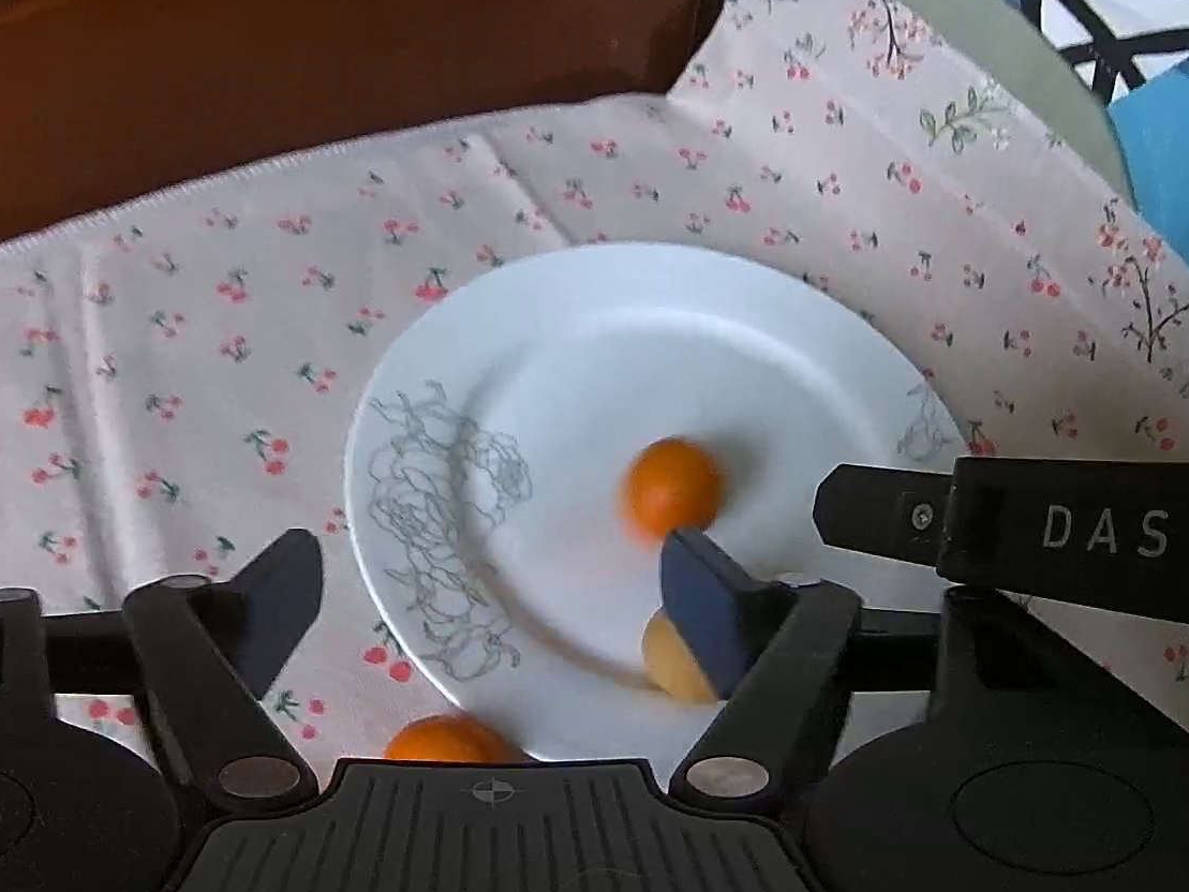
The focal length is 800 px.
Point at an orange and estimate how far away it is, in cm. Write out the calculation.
Pixel: (669, 488)
Endpoints: (620, 502), (720, 472)
Size in the image = sqrt((720 - 620)^2 + (502 - 472)^2) = 104 px
Physical size ≈ 3.1 cm
Distance from the camera = focal length * physical size / size in the image = 800 * 3.1 / 104 = 23.8 cm
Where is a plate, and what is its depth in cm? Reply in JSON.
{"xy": [503, 420], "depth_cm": 25.5}
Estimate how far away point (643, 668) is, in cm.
19.8
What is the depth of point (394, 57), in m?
0.341
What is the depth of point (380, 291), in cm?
30.0
